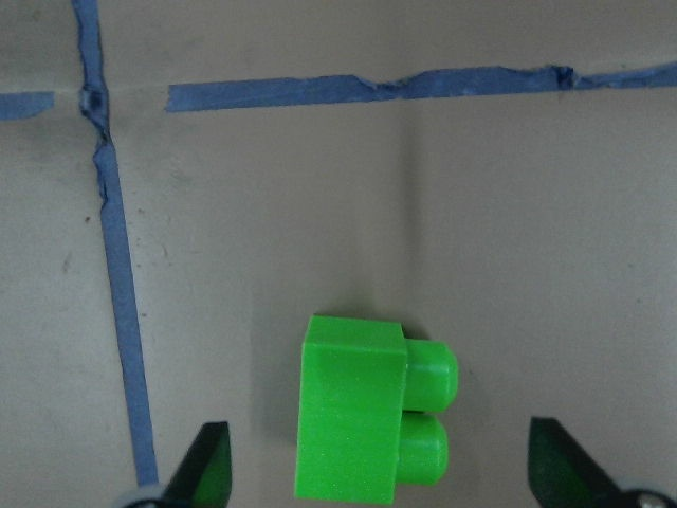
* **the green block at pixel (364, 423) distance to camera:** 0.178 m.
* **lens-to-spot at pixel (322, 152) distance:** 0.191 m.
* **the spot at pixel (60, 124) observed depth:** 0.195 m.
* **true distance the green block at pixel (364, 423) to the spot at pixel (94, 326):** 0.124 m.
* **the spot at pixel (568, 55) z distance from camera:** 0.179 m.
* **the spot at pixel (83, 115) depth:** 0.194 m.
